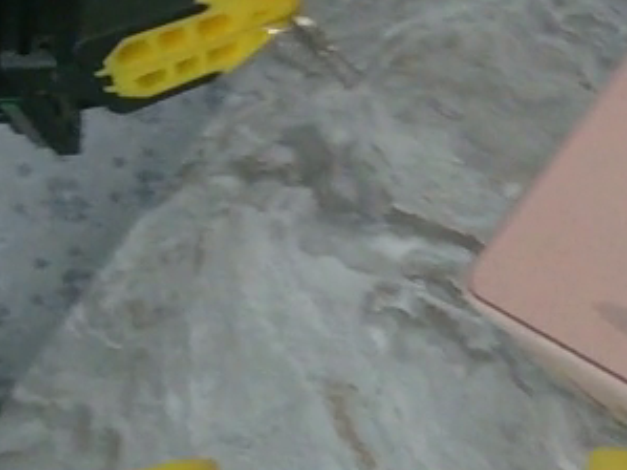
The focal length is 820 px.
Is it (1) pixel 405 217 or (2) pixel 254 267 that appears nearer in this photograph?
(1) pixel 405 217

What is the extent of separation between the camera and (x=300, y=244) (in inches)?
22.50

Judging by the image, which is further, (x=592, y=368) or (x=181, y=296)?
(x=181, y=296)

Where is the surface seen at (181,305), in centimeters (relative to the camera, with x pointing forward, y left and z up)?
(61.7, 9.5, -5.1)

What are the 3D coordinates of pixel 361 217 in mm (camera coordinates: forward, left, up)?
(547, -33, 12)

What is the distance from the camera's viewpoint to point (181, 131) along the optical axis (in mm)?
831

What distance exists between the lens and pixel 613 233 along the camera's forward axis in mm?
309

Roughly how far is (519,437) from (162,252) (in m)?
0.373

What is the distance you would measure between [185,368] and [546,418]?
27.3 centimetres

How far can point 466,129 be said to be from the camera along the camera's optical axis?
530mm

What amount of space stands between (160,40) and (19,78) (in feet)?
0.132

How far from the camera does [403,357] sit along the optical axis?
1.497ft

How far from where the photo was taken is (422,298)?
0.471 meters

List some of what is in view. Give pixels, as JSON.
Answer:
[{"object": "key", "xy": [300, 28]}]

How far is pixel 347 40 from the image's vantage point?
0.689m

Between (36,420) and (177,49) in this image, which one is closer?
(177,49)

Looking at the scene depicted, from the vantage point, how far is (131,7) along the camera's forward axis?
228 mm

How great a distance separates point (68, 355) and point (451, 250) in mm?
349
